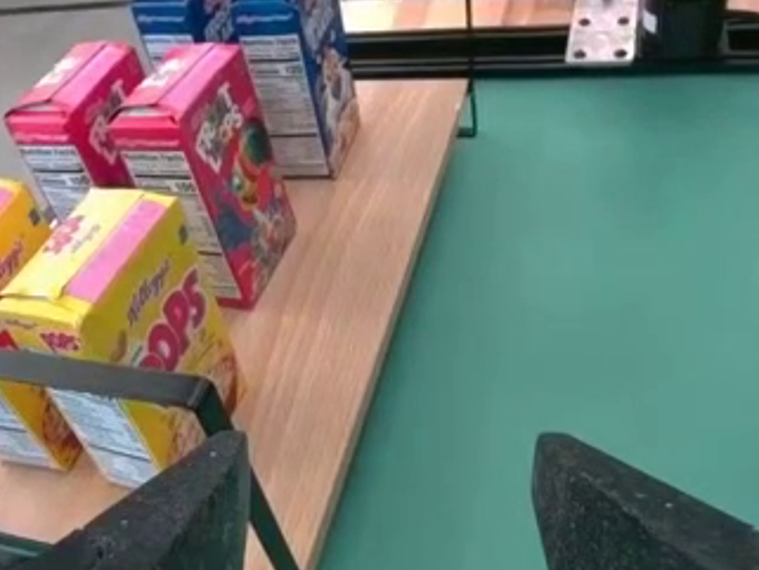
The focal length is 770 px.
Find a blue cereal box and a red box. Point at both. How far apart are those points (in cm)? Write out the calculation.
Blue cereal box: at (287, 15), depth ≈ 42.0 cm
Red box: at (187, 126), depth ≈ 35.1 cm
Difference across the image ≈ 9.0 cm
Depth difference = 42.0 − 35.1 = 6.9 cm
Straight-line distance = √(difference across the image² + depth difference²) = √(9.0² + 6.9²) = 11.3 cm
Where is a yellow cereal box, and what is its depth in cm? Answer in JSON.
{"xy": [105, 301], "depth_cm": 27.2}
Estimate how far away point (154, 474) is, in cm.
32.8
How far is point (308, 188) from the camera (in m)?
0.495
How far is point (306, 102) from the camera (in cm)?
45.5
